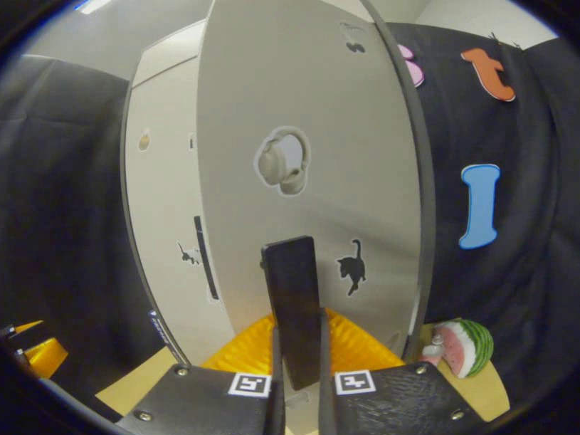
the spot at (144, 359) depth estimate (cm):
66
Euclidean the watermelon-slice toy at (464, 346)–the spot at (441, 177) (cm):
56
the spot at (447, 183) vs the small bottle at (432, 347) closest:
small bottle at (432, 347)
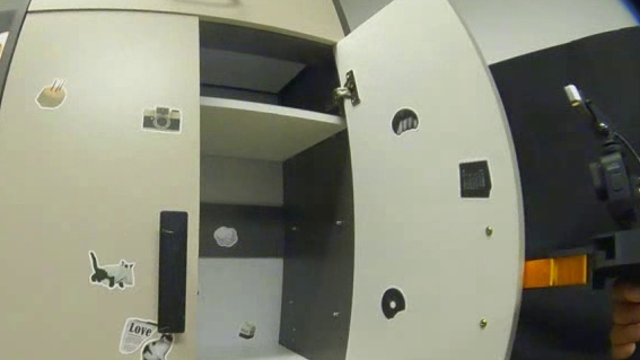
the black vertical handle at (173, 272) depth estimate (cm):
33
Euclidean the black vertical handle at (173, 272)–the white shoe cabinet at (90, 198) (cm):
13
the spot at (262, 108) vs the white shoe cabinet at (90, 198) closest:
white shoe cabinet at (90, 198)
